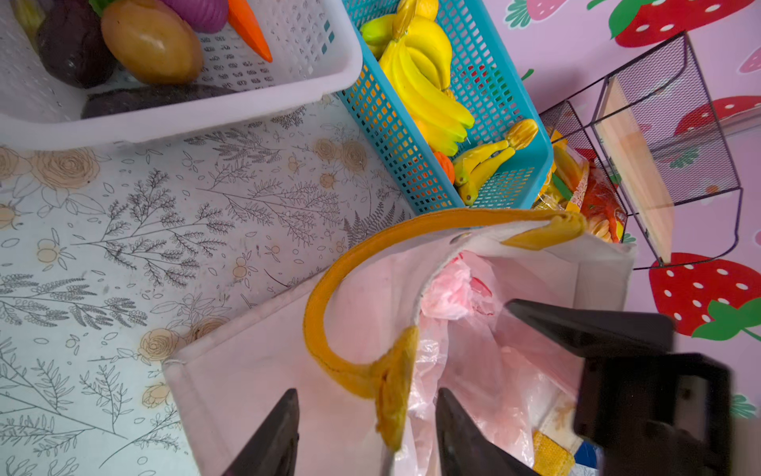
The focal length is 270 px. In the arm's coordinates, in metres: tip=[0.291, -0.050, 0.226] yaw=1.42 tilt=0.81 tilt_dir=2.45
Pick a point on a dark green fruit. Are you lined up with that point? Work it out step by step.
Dark green fruit: at (77, 60)
Going straight down, the gripper lands at: (267, 341)
Error right in the image ≈ -0.157 m
Error up in the image ≈ 0.201 m
Image right, in the arm's axes = (cos(yaw), sin(yaw)) = (cos(1.42), sin(1.42)) = (0.150, 0.989)
Image up, in the arm's axes = (-sin(yaw), cos(yaw)) = (-0.989, 0.150)
Move = error right · image right + error up · image up = -0.157 · (0.150, 0.989) + 0.201 · (-0.989, 0.150) = (-0.222, -0.125) m
Target = tip + move = (0.291, -0.050) + (-0.222, -0.125) = (0.069, -0.175) m
Distance to move = √((-0.222)² + (-0.125)²) = 0.255 m
Lined up (within 0.02 m)? 0.255 ≥ 0.02, so no
